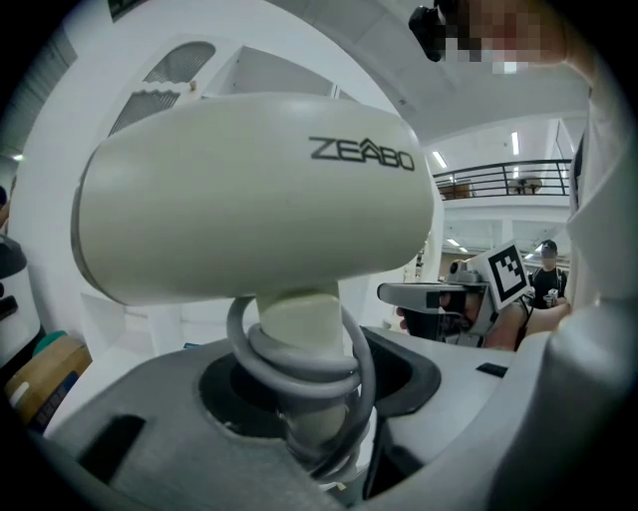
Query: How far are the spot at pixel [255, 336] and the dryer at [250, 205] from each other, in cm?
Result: 6.5 cm or so.
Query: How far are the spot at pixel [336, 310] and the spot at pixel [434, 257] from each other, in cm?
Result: 209.4 cm or so.
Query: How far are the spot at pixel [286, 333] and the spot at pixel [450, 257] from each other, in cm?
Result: 726.7 cm or so.
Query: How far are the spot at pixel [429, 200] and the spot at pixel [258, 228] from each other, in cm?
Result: 8.2 cm or so.
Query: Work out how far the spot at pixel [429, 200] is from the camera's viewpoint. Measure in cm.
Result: Looks like 6.6 cm.
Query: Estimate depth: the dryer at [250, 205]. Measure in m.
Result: Around 0.042 m.
